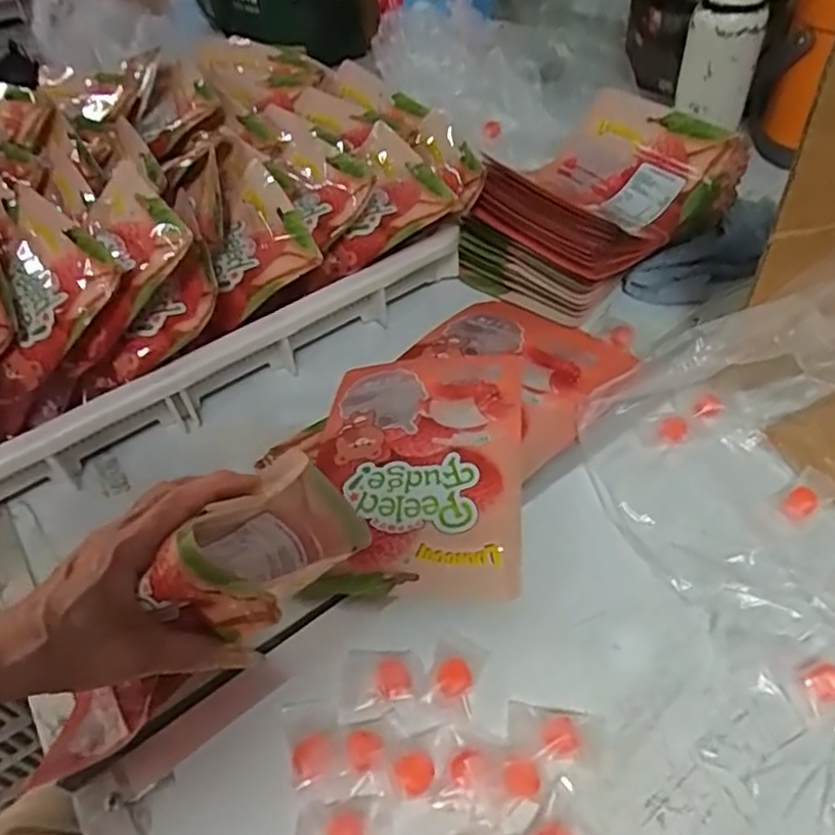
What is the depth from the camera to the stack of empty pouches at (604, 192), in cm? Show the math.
Edge pixels: (476, 289), (703, 119)
Physical size across the view ≈ 26.8 cm
Size in pixels = √((703 - 476)² + (289 - 119)²) = 284 px
Focal length ≈ 660 px
Distance from the camera = focal length × physical size / size in pixels = 660 × 26.8 / 284 = 62.3 cm
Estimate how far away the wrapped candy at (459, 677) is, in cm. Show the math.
Edge pixels: (464, 638), (442, 715)
Physical size across the view ≈ 4.8 cm
Size in pixels = √((464 - 442)² + (715 - 638)²) = 80 px
Distance from the camera = focal length × physical size / size in pixels = 660 × 4.8 / 80 = 39.6 cm
